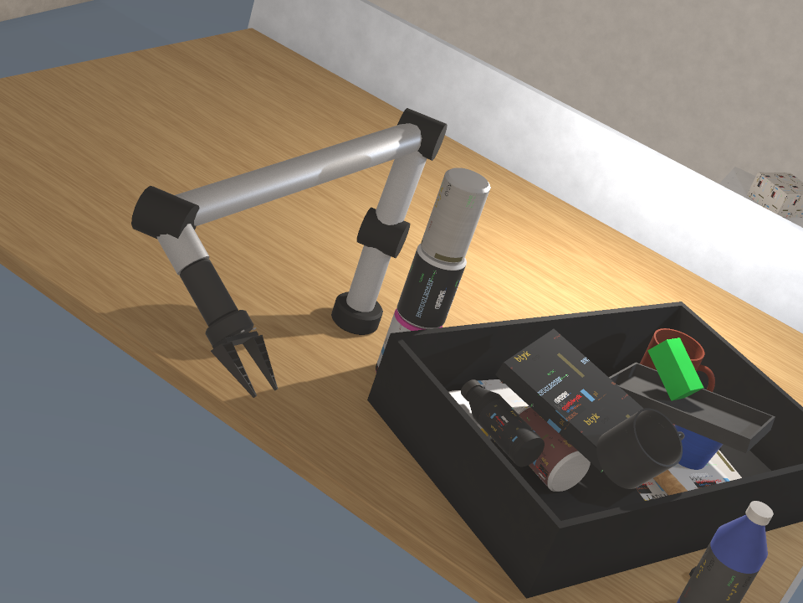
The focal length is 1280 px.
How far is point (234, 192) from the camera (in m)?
1.622
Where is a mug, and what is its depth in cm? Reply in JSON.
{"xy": [631, 456], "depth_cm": 167.3}
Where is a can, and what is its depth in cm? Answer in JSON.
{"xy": [429, 291], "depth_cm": 180.7}
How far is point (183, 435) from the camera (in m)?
3.134
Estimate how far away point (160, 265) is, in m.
1.987
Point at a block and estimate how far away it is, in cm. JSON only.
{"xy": [675, 368], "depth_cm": 191.5}
